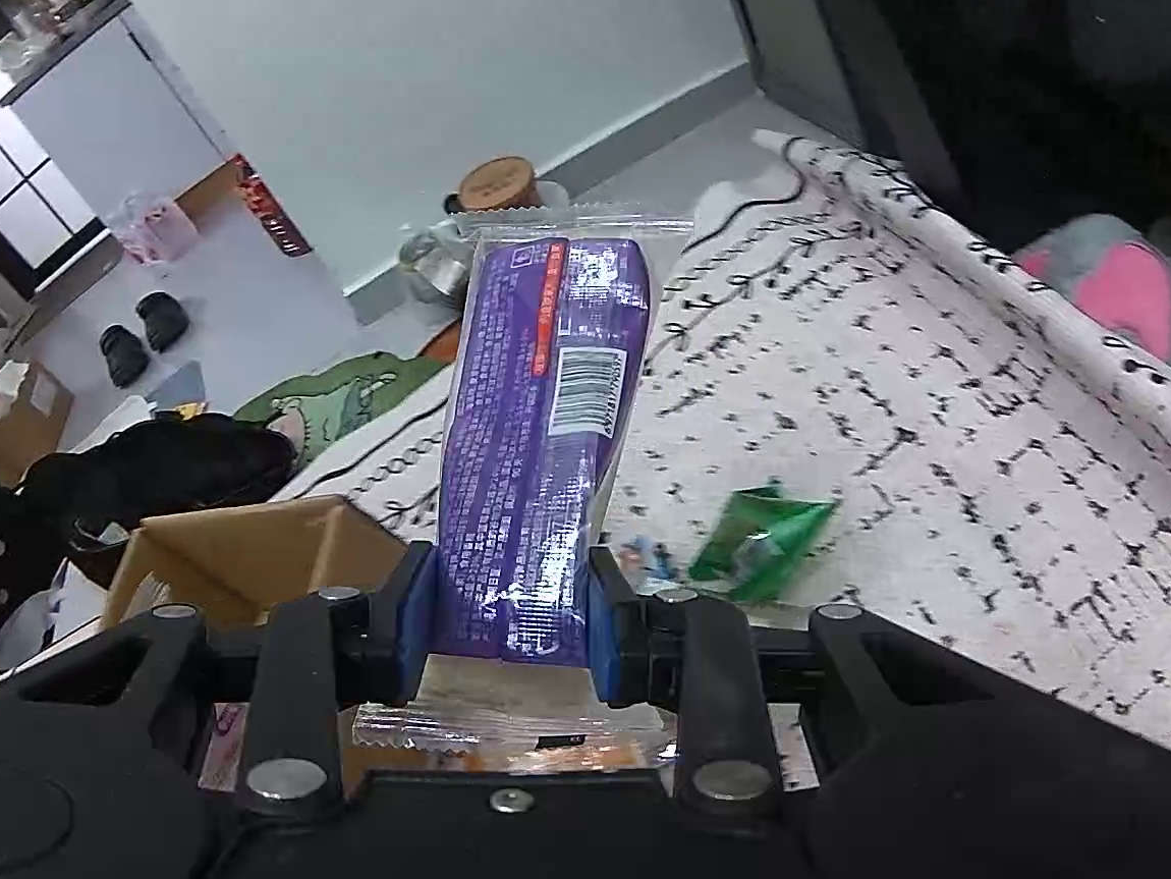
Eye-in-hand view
how wide would u say the barcode is
Measure in metres.
0.012 m.
Which is nearer to us in this shot, the bright green packet or the barcode?
The barcode.
